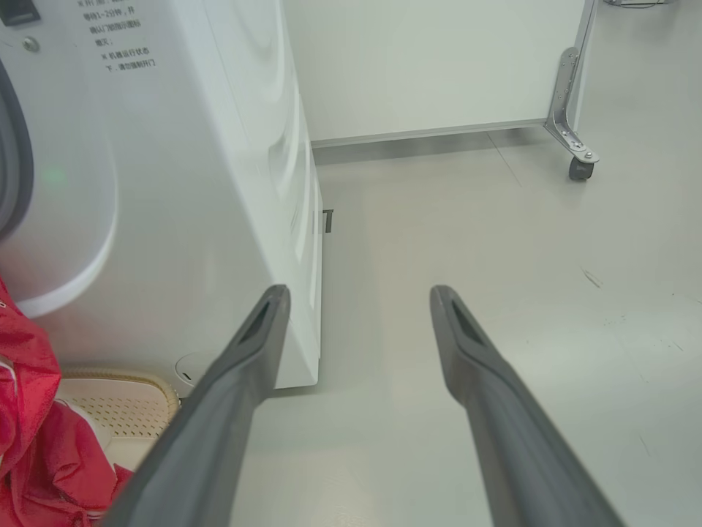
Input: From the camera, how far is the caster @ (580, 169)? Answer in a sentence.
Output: The camera is 77.1 cm from the caster @ (580, 169).
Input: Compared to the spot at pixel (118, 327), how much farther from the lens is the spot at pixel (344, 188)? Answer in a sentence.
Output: That's about 53.1 cm.
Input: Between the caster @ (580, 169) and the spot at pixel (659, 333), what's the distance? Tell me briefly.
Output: About 40.8 cm, straight-line.
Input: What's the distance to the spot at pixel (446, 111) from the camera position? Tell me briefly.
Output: 84.9 cm or so.
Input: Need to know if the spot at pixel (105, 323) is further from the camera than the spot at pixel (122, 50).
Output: yes
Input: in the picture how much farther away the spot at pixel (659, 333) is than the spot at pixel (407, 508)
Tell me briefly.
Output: Just about 12.7 cm.
